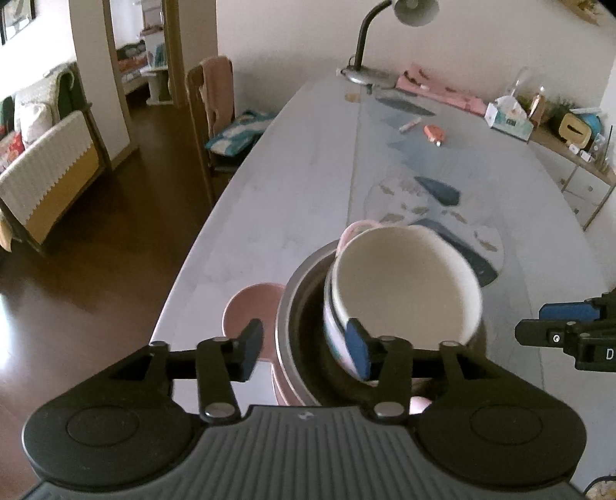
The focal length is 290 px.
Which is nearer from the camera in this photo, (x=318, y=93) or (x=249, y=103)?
(x=318, y=93)

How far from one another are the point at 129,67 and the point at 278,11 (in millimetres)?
2778

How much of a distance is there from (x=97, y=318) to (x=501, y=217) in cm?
145.9

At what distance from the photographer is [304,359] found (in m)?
0.203

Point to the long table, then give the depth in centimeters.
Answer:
(288,173), 47.2 centimeters

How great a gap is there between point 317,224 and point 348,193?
90mm

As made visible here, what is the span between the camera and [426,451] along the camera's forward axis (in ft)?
0.142

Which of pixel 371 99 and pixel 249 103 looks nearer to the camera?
pixel 371 99

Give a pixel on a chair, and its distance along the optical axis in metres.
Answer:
[211,107], 1.002 metres

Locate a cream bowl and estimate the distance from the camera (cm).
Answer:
[404,277], 20.2 cm

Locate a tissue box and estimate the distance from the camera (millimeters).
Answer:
(506, 122), 704 millimeters

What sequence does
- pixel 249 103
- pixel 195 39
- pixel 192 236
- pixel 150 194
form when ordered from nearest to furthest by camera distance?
pixel 249 103, pixel 192 236, pixel 150 194, pixel 195 39

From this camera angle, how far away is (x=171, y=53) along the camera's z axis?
1.992m

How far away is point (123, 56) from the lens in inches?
95.78

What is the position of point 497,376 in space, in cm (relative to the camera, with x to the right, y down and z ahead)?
(5.7, 3.6, 6.6)

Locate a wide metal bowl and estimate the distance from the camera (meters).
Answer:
(297, 307), 0.223 meters

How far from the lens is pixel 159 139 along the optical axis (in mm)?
1982

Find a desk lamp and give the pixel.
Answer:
(360, 46)

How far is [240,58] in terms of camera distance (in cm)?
105.0

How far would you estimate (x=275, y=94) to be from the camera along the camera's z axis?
117.2 cm

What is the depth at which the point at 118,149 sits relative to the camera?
168.4 centimetres

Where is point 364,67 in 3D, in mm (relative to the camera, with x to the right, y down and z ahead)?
(220, -696, 889)

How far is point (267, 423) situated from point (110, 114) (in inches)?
86.85
